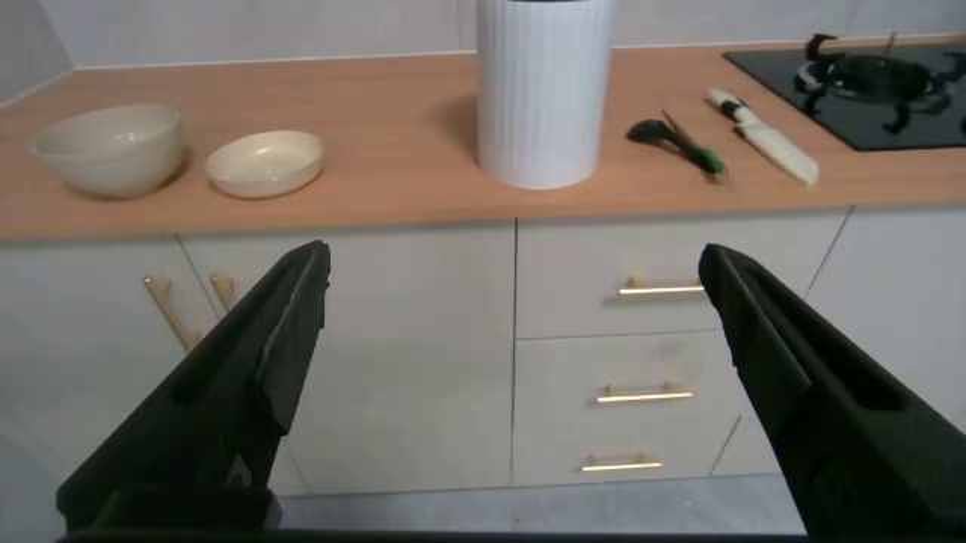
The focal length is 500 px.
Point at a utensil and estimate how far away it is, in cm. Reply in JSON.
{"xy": [266, 165], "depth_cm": 59.0}
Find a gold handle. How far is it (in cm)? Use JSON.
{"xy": [159, 285], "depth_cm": 57.3}
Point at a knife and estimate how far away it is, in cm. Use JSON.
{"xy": [759, 134], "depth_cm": 61.5}
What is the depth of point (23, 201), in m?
0.543
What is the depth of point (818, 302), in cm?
66.4
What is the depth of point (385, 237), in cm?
54.4
